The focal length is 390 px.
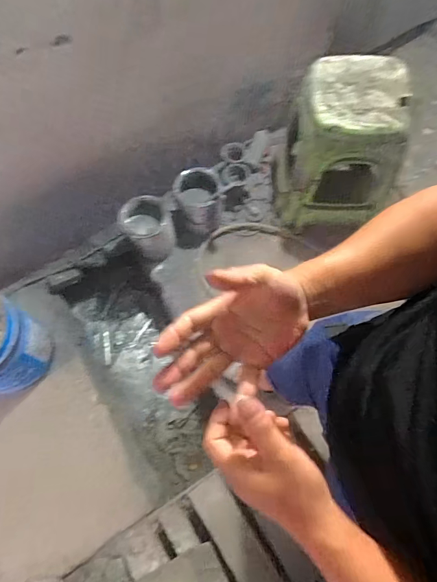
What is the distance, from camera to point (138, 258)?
167.9 cm

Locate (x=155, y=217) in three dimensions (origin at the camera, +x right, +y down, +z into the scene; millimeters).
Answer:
(-249, -293, 1566)

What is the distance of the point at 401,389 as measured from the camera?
0.344 metres

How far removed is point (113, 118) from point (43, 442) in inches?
44.87

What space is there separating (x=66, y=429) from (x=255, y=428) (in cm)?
129.6

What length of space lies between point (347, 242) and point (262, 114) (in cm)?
148.8

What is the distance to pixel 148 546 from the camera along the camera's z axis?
1.248 meters

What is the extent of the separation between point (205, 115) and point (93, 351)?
3.452 feet

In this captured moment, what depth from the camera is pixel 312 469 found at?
33.1cm

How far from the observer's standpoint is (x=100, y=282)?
1.794 meters

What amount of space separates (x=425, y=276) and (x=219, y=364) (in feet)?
0.728

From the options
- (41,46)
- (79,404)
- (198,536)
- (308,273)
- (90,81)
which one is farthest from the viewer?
(79,404)

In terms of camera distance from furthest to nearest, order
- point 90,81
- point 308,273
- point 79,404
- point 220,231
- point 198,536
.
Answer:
point 220,231
point 79,404
point 198,536
point 90,81
point 308,273

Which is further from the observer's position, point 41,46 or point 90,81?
point 90,81

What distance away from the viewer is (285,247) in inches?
61.43

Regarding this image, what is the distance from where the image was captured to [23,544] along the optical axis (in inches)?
50.57

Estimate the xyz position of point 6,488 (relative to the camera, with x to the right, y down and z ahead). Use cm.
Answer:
(-71.4, 66.8, 132.6)

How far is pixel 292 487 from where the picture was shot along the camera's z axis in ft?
1.060

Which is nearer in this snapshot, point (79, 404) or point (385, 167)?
point (385, 167)

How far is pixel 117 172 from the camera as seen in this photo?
1474mm

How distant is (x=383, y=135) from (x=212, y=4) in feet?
2.112

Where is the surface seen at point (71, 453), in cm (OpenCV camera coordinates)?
(-52.8, 58.3, 141.1)

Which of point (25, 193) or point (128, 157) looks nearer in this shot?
point (25, 193)
